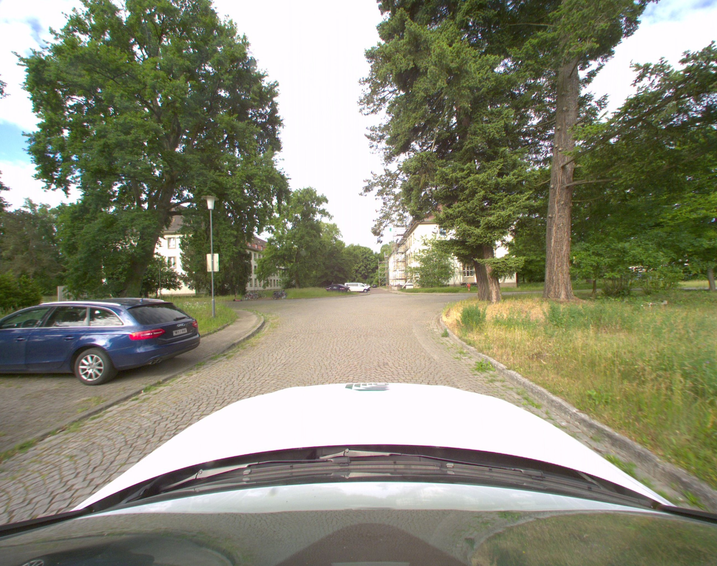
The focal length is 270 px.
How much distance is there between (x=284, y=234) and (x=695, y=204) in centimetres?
5302

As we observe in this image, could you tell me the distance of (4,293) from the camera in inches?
733

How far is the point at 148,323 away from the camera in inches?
198

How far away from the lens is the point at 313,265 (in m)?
54.4

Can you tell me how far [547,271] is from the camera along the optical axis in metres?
11.9

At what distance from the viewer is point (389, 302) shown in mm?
20861

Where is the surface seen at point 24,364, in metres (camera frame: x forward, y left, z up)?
(4.70, 5.94, -1.44)

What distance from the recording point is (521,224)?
53.7 feet

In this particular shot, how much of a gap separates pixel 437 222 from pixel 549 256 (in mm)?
5021

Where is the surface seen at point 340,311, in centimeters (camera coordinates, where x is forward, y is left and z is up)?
(1529, 131, -169)

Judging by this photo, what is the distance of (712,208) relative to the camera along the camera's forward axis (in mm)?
13781

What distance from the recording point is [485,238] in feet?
36.9

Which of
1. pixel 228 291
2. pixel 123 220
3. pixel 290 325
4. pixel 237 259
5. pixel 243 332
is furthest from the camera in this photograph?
pixel 228 291

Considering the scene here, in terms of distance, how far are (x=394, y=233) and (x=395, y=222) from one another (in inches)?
1817

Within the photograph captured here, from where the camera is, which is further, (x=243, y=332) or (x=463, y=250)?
(x=463, y=250)

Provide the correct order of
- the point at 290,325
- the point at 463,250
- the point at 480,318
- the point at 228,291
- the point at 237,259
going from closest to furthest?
1. the point at 480,318
2. the point at 290,325
3. the point at 463,250
4. the point at 237,259
5. the point at 228,291

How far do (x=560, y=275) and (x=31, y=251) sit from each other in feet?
311

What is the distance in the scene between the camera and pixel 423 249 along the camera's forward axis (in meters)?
40.9

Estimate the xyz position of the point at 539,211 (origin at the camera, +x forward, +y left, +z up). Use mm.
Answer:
(14550, -9524, 3732)

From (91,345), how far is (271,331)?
5.16 m

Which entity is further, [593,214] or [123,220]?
[123,220]

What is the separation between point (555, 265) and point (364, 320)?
854cm

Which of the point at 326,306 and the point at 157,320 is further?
the point at 326,306
